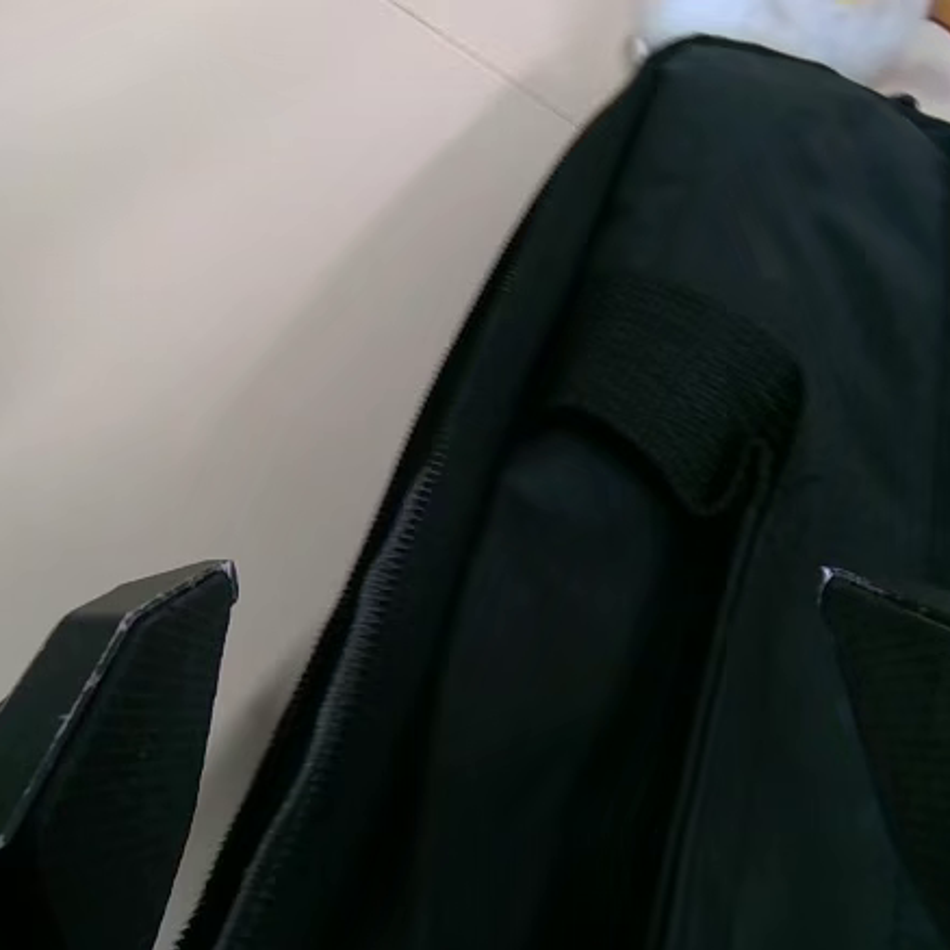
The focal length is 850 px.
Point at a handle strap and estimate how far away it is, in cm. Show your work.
Position in the image: (677, 391)
Edges: (582, 310), (775, 460)
Apparent span = sqrt((775 - 582)**2 + (460 - 310)**2) = 244 px
True span ~ 4.5 cm
Depth = focal length * true span / apparent span = 850 * 4.5 / 244 = 15.7 cm
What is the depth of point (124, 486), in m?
0.155
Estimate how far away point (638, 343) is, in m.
0.155
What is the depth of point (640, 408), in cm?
14.7
